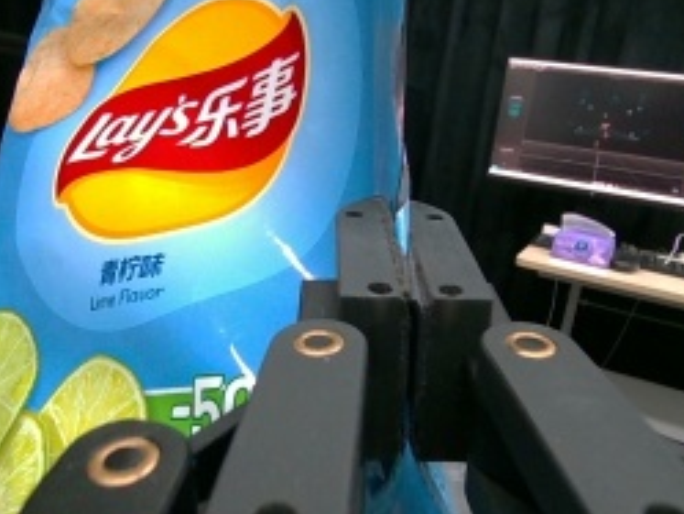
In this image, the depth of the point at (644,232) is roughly 1.74 m.
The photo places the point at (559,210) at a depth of 1.89 m.
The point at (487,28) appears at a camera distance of 1.90 m.
